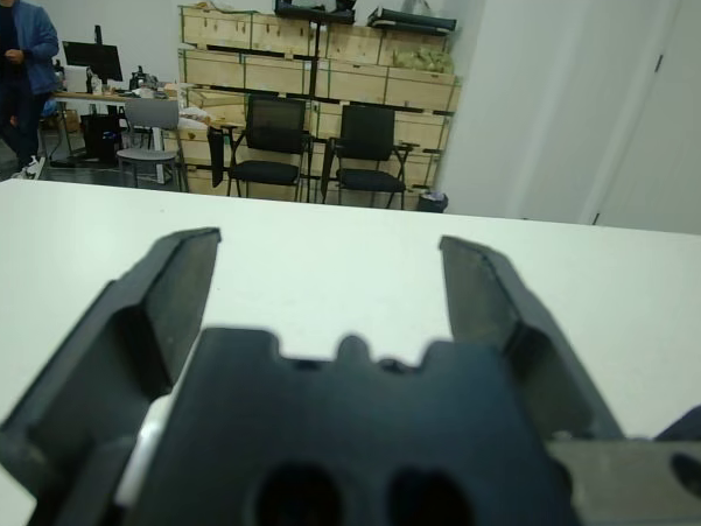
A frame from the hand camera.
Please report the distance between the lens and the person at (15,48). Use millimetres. 1936
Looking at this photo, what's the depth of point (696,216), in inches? 85.0
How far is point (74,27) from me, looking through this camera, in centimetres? 282.2
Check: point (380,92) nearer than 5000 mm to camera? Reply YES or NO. YES
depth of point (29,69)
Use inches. 79.9
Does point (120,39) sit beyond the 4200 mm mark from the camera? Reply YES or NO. NO
